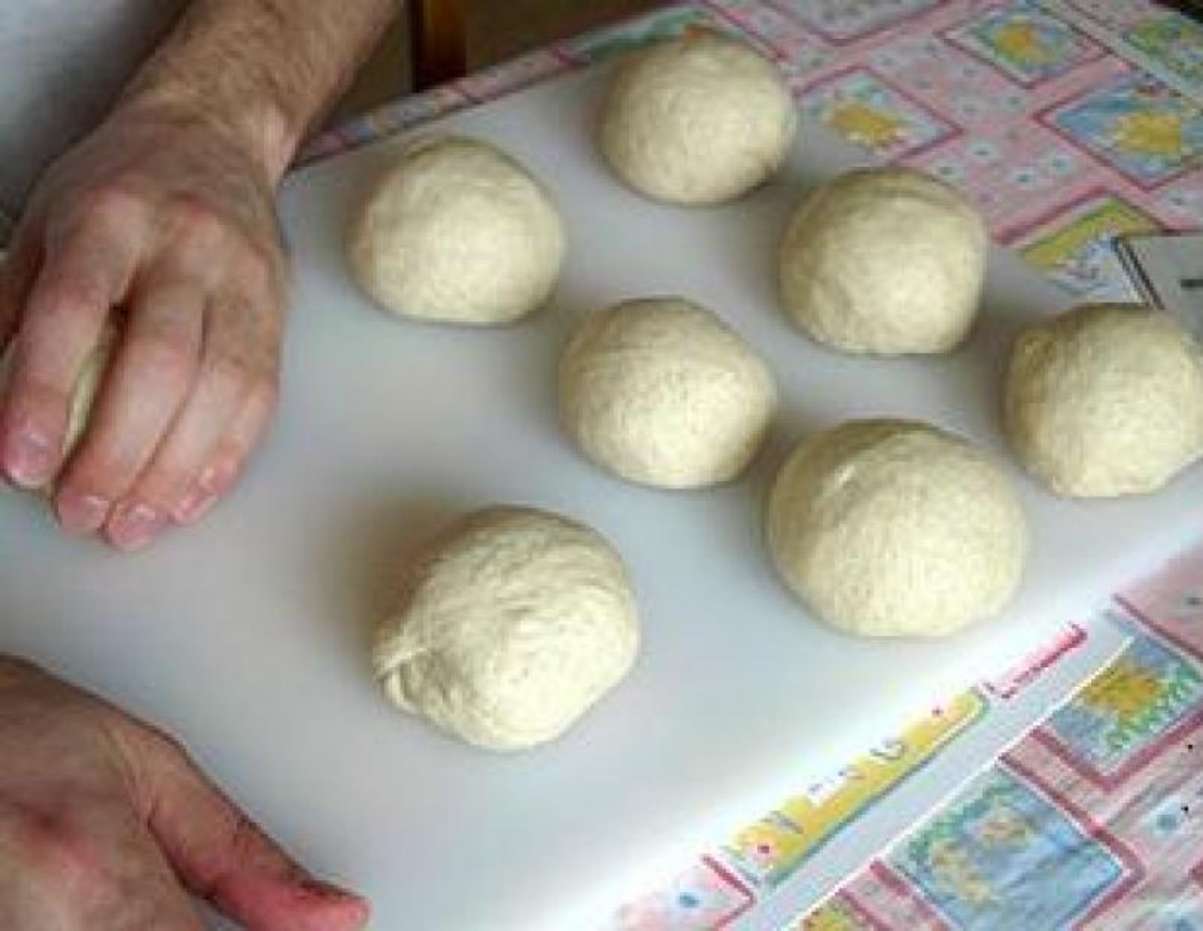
Along the camera's viewing axis, the round dough ball at pixel (509, 629) is 29.6 inches out.
The depth of pixel (655, 152) is 36.3 inches.
In camera coordinates, pixel (1121, 102) has a depth of 39.1 inches.
The z-distance from the camera to pixel (486, 791) is 29.8 inches.
The distance between the camera and pixel (744, 84) comes out to 36.3 inches.
The distance from the round dough ball at pixel (509, 629) to pixel (655, 152) is 9.1 inches.
